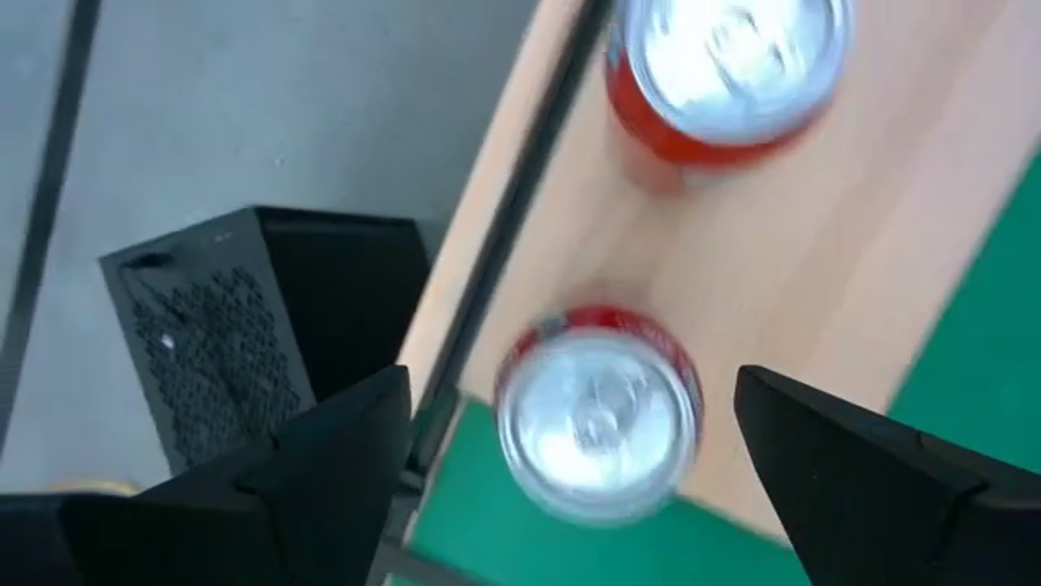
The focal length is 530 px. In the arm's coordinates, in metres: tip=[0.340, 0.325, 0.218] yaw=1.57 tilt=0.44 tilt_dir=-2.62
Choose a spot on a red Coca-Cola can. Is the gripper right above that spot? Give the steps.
Red Coca-Cola can: at (597, 391)
Where the gripper would land: (592, 372)
Gap right in the image ≈ 0.001 m
Gap up in the image ≈ -0.005 m
Image right, in the arm's axes = (cos(yaw), sin(yaw)) = (cos(1.57), sin(1.57)) = (0.001, 1.000)
Image up, in the arm's axes = (-sin(yaw), cos(yaw)) = (-1.000, 0.001)
Move = gap right × image right + gap up × image up = 0.001 × (0.001, 1.000) + (-0.005) × (-1.000, 0.001) = (0.005, 0.001) m
New position = tip + move = (0.340, 0.325) + (0.005, 0.001) = (0.345, 0.326) m
Distance to move = √(0.005² + 0.001²) = 0.005 m
Lined up (within 0.02 m)? 0.005 < 0.02, so yes
